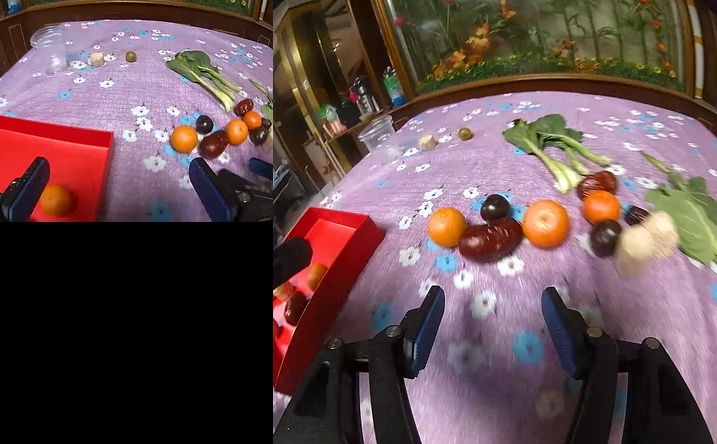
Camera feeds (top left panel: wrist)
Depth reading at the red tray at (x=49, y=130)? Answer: Approx. 0.215 meters.
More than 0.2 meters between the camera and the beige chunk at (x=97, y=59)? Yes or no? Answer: Yes.
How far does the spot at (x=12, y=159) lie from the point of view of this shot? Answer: Approx. 0.197 meters.
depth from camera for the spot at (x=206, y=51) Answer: Approx. 0.463 meters.
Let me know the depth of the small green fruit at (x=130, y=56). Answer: Approx. 0.380 meters.
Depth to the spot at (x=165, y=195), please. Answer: Approx. 0.187 meters.
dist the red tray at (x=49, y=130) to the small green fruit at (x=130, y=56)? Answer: Approx. 0.242 meters.
